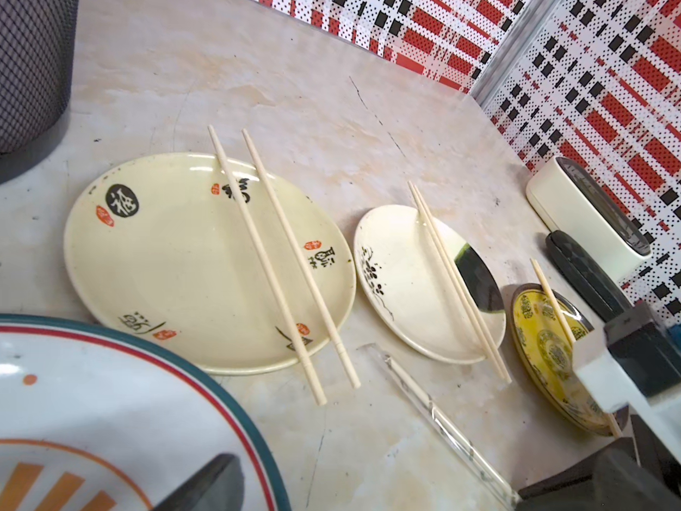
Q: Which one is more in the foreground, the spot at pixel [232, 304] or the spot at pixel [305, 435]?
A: the spot at pixel [305, 435]
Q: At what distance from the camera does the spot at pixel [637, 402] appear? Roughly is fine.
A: 6 inches
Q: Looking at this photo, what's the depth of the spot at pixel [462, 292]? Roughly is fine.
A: 12 inches
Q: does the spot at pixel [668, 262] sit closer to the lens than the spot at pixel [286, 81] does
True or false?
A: false
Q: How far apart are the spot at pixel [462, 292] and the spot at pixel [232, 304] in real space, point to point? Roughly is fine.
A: 7 inches
